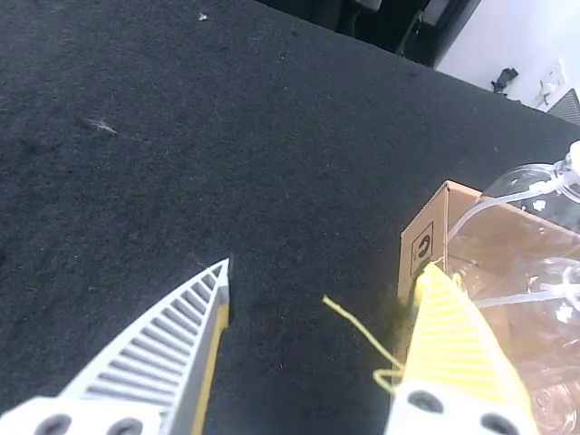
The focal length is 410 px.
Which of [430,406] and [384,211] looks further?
[384,211]

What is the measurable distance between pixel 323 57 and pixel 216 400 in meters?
0.273

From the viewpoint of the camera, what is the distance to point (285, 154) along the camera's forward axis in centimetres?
26.6

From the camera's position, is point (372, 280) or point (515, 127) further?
point (515, 127)

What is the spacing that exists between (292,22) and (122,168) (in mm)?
218

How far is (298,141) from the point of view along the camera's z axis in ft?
0.904

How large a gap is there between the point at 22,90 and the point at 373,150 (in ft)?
0.731

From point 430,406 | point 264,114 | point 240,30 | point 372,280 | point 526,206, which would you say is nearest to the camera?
point 430,406

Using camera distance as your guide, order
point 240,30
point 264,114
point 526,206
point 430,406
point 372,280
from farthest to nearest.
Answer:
point 240,30
point 264,114
point 372,280
point 526,206
point 430,406

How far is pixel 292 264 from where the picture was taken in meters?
0.221

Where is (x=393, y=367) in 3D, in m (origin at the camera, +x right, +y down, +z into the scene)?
(0.055, 0.075, 0.201)

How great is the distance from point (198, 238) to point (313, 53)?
20.3cm

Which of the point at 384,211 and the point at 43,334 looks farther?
the point at 384,211

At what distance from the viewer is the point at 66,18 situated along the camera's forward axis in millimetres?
284

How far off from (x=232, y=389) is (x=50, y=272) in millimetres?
97

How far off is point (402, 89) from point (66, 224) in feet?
0.892

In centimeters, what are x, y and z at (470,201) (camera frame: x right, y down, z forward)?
(9.2, -0.5, 19.9)

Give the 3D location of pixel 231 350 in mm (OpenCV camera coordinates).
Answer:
(-22, 63, 188)

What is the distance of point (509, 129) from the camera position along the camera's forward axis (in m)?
0.346

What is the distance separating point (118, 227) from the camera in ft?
0.681

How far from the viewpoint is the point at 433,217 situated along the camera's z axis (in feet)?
0.684

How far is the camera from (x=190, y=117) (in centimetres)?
26.3

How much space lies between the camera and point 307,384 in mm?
187
